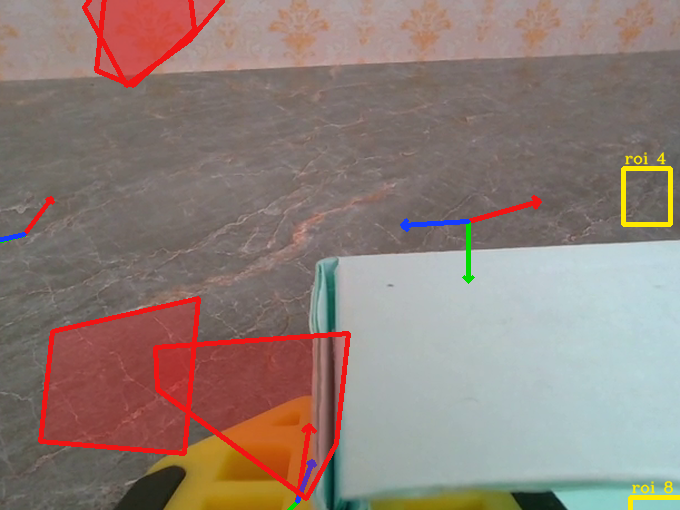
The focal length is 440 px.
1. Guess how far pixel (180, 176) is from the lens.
about 286 mm
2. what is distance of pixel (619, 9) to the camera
about 537 mm
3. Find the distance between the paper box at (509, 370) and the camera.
about 56 mm
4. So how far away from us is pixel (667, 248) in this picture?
about 71 mm
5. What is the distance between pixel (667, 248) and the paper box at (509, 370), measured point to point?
about 39 mm
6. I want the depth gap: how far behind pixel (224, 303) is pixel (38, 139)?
about 108 mm
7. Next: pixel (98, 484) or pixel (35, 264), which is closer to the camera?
pixel (98, 484)
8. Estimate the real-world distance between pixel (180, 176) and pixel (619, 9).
about 569 mm
